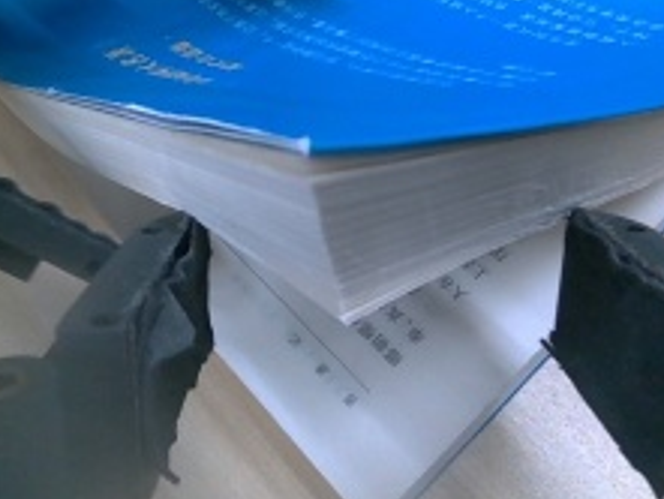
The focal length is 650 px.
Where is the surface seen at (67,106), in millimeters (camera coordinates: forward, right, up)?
(116, -48, 26)

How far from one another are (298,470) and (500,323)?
0.06 metres

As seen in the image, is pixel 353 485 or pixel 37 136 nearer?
pixel 353 485

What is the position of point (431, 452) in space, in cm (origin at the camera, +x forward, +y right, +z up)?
(14.8, 2.2, -4.5)

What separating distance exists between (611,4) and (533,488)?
10.3cm

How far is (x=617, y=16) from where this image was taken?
0.410 ft

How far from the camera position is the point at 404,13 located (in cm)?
13.9

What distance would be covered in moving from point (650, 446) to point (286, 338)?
0.308 feet

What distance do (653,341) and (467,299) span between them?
0.08 metres

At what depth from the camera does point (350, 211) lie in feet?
0.27

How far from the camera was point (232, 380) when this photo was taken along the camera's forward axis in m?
0.16

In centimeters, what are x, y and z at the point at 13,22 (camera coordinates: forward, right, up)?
(15.7, -7.9, 5.6)

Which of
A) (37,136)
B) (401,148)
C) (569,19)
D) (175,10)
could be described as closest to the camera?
(401,148)

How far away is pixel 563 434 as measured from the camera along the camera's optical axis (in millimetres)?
147

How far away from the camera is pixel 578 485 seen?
0.470 ft

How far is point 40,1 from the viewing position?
0.16 meters

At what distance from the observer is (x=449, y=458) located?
14.7 cm

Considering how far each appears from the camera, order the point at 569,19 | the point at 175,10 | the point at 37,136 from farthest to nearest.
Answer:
the point at 37,136, the point at 175,10, the point at 569,19

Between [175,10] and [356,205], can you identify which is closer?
[356,205]

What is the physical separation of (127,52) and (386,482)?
10.9 centimetres

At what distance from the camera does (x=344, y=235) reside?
0.08 metres

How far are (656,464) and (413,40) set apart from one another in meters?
0.09
